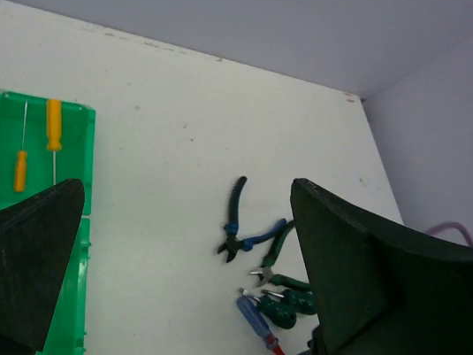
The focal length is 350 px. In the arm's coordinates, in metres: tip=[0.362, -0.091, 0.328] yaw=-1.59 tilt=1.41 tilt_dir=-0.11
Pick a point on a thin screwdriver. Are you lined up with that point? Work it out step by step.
Thin screwdriver: pixel (21, 156)
Where the gripper would land if it went straight down: (77, 271)
Offset right in the image ~ -0.081 m
Offset up in the image ~ 0.141 m
Image right, in the arm's axes = (cos(yaw), sin(yaw)) = (cos(-1.59), sin(-1.59)) = (-0.019, -1.000)
Image up, in the arm's axes = (-sin(yaw), cos(yaw)) = (1.000, -0.019)
Move = offset right * image right + offset up * image up = -0.081 * (-0.019, -1.000) + 0.141 * (1.000, -0.019) = (0.143, 0.078) m
New position = tip + move = (0.362, -0.091) + (0.143, 0.078) = (0.505, -0.013) m
Length of the move = sqrt(0.143**2 + 0.078**2) = 0.163 m
Lined up (within 0.02 m)? 0.163 >= 0.02, so no
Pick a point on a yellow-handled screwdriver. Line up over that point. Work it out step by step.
Yellow-handled screwdriver: pixel (54, 104)
Where the gripper would land if it went straight down: (77, 271)
Offset right in the image ~ -0.057 m
Offset up in the image ~ 0.204 m
Image right, in the arm's axes = (cos(yaw), sin(yaw)) = (cos(-1.59), sin(-1.59)) = (-0.019, -1.000)
Image up, in the arm's axes = (-sin(yaw), cos(yaw)) = (1.000, -0.019)
Move = offset right * image right + offset up * image up = -0.057 * (-0.019, -1.000) + 0.204 * (1.000, -0.019) = (0.205, 0.053) m
New position = tip + move = (0.362, -0.091) + (0.205, 0.053) = (0.567, -0.038) m
Length of the move = sqrt(0.205**2 + 0.053**2) = 0.212 m
Already lined up (within 0.02 m)? 0.212 >= 0.02, so no
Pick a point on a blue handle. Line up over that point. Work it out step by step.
Blue handle: pixel (248, 242)
Where the gripper would land if it went straight down: (77, 271)
Offset right in the image ~ 0.259 m
Offset up in the image ~ 0.069 m
Image right, in the arm's axes = (cos(yaw), sin(yaw)) = (cos(-1.59), sin(-1.59)) = (-0.019, -1.000)
Image up, in the arm's axes = (-sin(yaw), cos(yaw)) = (1.000, -0.019)
Move = offset right * image right + offset up * image up = 0.259 * (-0.019, -1.000) + 0.069 * (1.000, -0.019) = (0.064, -0.260) m
New position = tip + move = (0.362, -0.091) + (0.064, -0.260) = (0.426, -0.351) m
Length of the move = sqrt(0.064**2 + (-0.260)**2) = 0.268 m
Already lined up (within 0.02 m)? 0.268 >= 0.02, so no
